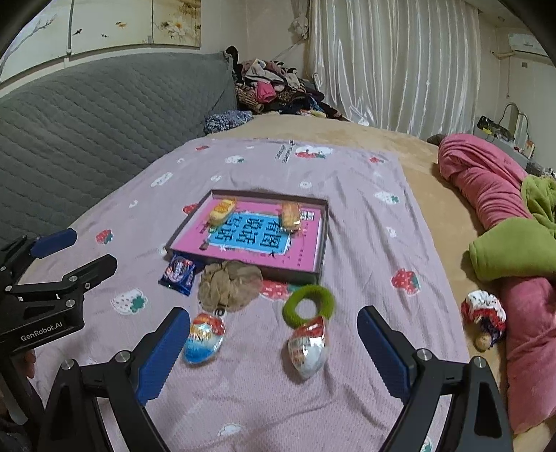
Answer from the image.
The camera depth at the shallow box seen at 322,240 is 0.445m.
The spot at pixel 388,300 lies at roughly 0.320m from the camera.
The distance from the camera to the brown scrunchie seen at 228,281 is 0.314m.
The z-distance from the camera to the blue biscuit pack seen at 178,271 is 0.369m.
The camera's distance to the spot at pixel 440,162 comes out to 0.726m.
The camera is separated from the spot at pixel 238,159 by 0.789m.
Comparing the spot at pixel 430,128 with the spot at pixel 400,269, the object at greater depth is the spot at pixel 430,128.
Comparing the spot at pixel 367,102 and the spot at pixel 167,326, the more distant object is the spot at pixel 367,102.
